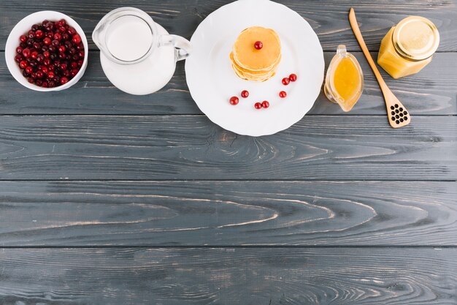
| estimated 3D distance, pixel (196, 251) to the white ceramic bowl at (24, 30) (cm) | 47.6 |
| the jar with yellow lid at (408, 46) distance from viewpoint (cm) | 101.6 |
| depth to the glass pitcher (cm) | 92.2 |
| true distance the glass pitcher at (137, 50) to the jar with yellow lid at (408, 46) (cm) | 44.7 |
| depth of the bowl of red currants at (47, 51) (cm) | 100.8 |
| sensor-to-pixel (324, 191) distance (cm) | 107.4 |
